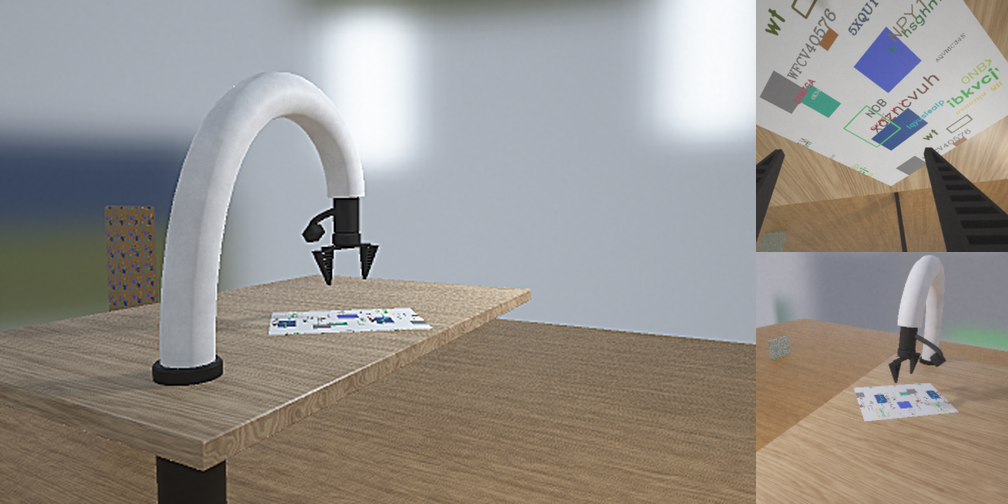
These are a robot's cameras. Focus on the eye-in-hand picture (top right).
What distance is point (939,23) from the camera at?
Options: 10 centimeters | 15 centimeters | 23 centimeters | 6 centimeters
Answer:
15 centimeters
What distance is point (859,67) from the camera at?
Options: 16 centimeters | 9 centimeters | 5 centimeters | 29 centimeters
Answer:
16 centimeters
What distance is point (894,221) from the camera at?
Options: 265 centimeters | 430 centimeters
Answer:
265 centimeters
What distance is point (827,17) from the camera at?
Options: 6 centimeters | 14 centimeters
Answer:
14 centimeters
